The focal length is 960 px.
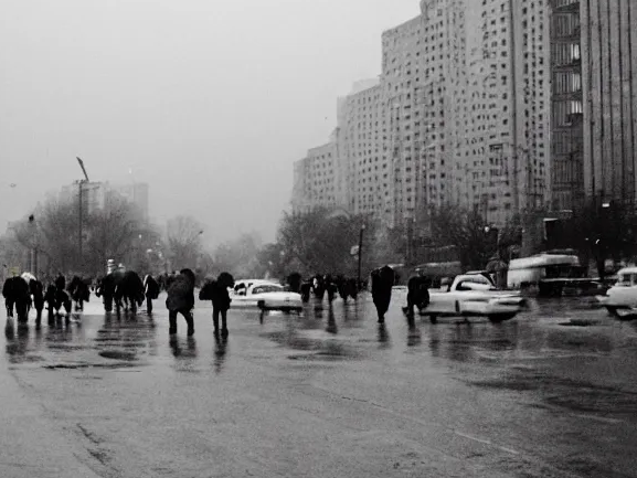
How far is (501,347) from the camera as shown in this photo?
57.4 feet

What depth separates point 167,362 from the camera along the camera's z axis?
48.3 feet

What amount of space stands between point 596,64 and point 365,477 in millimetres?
70947

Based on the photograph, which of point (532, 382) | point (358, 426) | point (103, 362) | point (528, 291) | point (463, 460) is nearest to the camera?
point (463, 460)

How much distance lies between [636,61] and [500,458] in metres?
65.8

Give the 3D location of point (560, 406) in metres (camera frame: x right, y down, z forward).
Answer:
(2.34, 1.63, 9.31)

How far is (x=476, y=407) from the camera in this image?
928 centimetres

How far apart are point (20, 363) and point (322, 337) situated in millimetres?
8045

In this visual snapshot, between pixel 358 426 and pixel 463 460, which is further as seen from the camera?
pixel 358 426

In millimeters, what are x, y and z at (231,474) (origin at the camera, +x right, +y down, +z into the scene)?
(-569, 1535, 6303)

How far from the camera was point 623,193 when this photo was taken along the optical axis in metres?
66.5

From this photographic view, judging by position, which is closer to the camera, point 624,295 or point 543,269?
point 624,295

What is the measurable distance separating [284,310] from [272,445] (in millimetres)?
29455

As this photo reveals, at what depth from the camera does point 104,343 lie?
63.3ft

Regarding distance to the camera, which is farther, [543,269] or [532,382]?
[543,269]

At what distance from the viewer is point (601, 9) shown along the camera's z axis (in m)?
71.3

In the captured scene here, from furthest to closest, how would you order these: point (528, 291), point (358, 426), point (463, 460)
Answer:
point (528, 291)
point (358, 426)
point (463, 460)

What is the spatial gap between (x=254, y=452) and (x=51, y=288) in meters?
26.1

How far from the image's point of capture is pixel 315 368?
13772 millimetres

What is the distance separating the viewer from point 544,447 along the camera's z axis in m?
7.10

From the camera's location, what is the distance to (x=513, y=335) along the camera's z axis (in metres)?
21.1

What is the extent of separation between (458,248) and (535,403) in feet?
231

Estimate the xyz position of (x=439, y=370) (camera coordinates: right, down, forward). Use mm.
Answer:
(1664, 1800, 13193)
